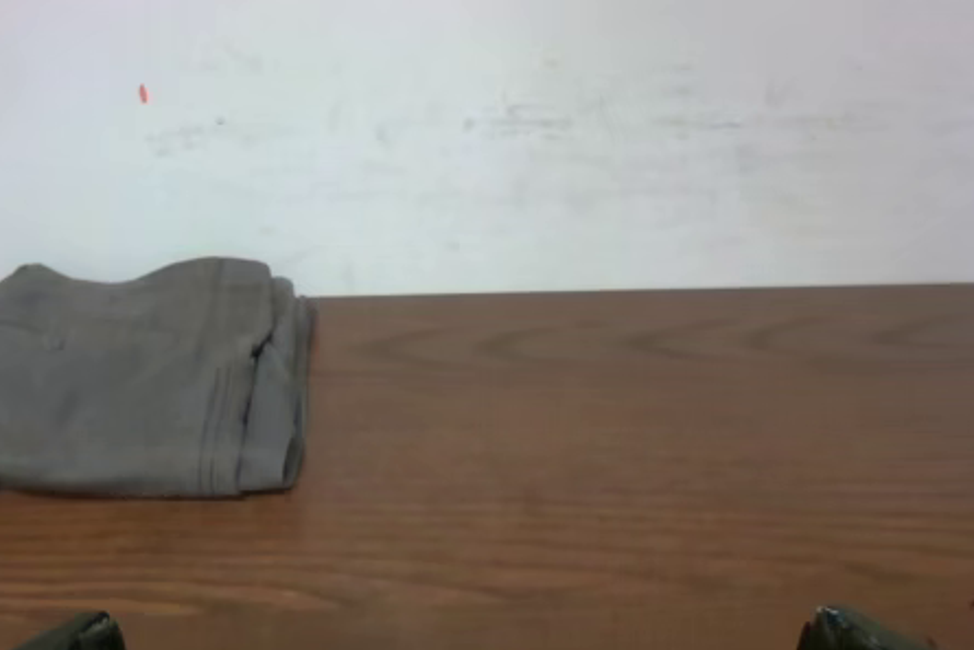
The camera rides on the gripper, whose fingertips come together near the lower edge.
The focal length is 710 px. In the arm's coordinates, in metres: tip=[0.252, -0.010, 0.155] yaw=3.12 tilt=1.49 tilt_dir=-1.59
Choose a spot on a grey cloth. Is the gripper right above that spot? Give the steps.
Grey cloth: pixel (58, 384)
Spot straight below the gripper: below the picture
Gap right in the picture: about -0.238 m
Gap up in the picture: about 0.298 m
Picture right, in the arm's axes = (cos(yaw), sin(yaw)) = (cos(3.12), sin(3.12)) = (-1.000, 0.022)
Picture up, in the arm's axes = (-sin(yaw), cos(yaw)) = (-0.022, -1.000)
Move = gap right * picture right + gap up * picture up = -0.238 * (-1.000, 0.022) + 0.298 * (-0.022, -1.000) = (0.231, -0.303) m
Goal = tip + move = (0.252, -0.010) + (0.231, -0.303) = (0.483, -0.313) m
Length of the move = sqrt(0.231^2 + (-0.303)^2) = 0.381 m
Lined up (within 0.02 m)? 0.381 >= 0.02, so no
